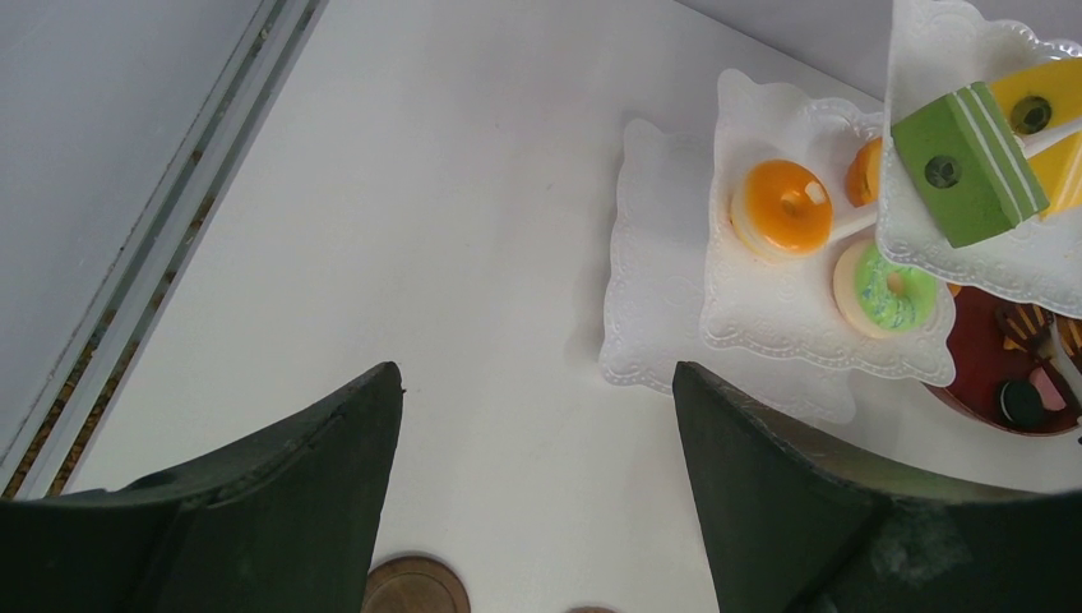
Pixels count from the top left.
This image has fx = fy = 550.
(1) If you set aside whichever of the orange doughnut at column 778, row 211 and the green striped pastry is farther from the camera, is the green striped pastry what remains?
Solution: yes
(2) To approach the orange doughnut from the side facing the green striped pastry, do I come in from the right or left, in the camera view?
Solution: right
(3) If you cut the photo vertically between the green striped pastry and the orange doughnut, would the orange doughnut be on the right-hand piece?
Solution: no
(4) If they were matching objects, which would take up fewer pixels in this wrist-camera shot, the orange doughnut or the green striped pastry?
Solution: the orange doughnut
